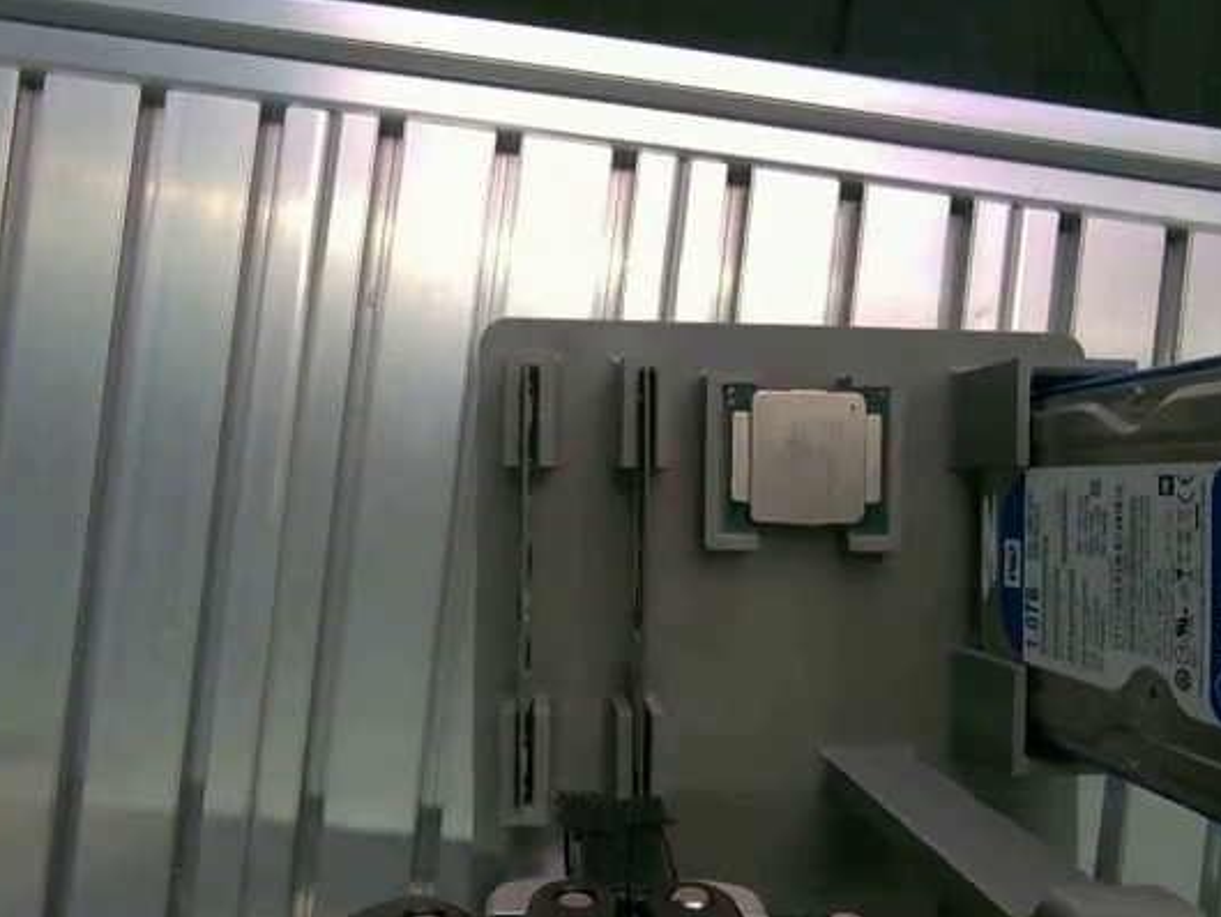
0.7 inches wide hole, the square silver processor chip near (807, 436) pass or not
no
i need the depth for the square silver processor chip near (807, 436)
0.289 metres
